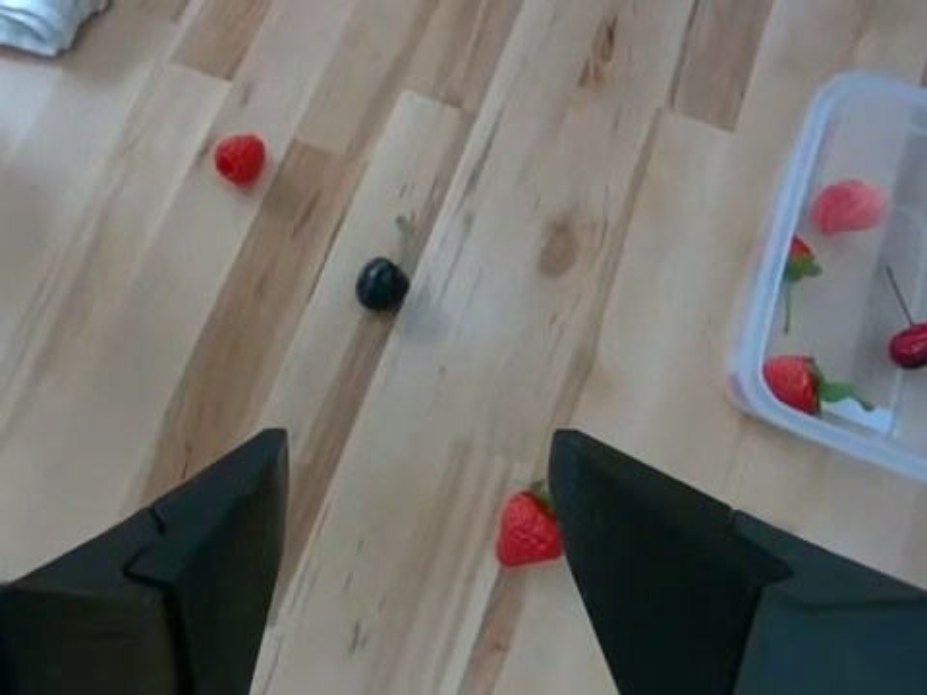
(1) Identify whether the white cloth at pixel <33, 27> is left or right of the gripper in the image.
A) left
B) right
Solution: A
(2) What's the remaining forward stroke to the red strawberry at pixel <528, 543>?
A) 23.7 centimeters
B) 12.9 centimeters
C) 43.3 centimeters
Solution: B
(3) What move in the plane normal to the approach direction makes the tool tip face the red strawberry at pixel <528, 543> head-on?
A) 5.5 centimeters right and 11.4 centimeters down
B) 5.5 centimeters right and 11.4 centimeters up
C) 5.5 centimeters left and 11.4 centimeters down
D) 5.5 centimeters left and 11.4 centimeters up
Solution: A
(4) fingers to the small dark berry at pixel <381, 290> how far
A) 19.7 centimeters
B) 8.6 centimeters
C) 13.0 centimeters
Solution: A
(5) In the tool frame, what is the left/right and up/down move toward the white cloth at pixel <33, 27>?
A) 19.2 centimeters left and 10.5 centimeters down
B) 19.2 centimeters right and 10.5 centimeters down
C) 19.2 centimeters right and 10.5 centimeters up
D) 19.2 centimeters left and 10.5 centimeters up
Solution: D
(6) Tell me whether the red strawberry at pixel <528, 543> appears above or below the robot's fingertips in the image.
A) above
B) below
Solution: B
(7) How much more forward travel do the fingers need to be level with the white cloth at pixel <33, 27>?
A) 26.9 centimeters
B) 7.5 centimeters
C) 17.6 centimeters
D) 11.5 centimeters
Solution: A
